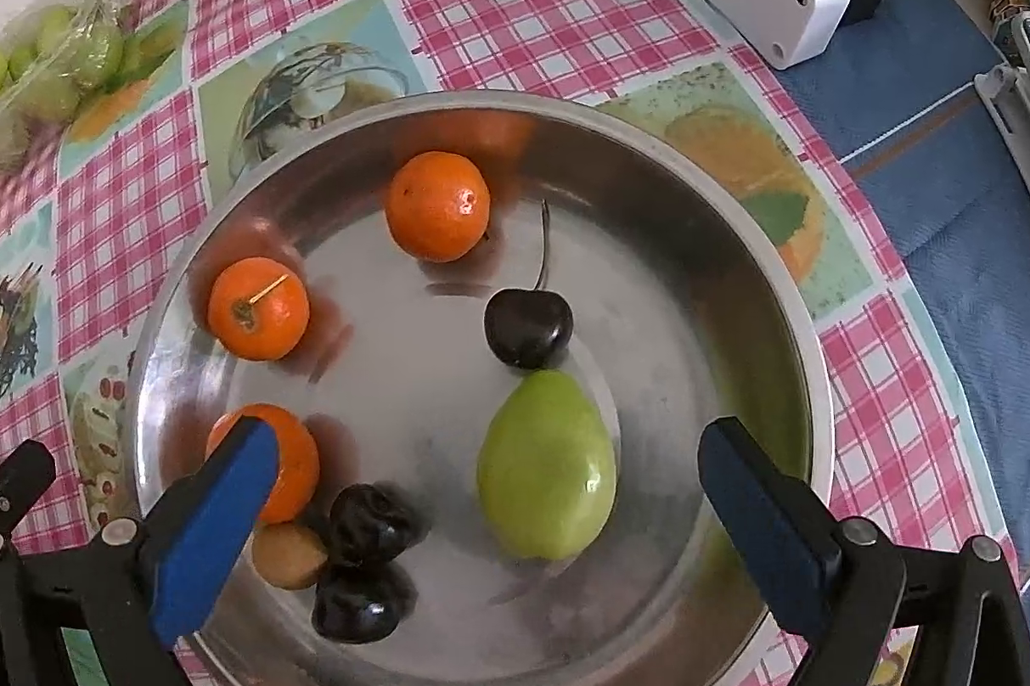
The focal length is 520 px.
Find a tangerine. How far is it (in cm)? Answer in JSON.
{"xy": [437, 203], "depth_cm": 16.4}
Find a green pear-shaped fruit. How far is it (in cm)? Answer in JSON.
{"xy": [546, 460], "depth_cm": 13.0}
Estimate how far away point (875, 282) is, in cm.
15.7
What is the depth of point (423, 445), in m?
0.17
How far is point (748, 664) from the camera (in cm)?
10.0
